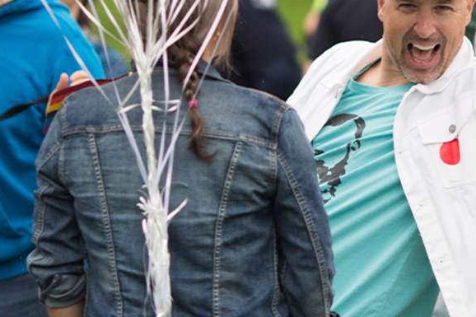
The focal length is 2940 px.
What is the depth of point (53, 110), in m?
7.87
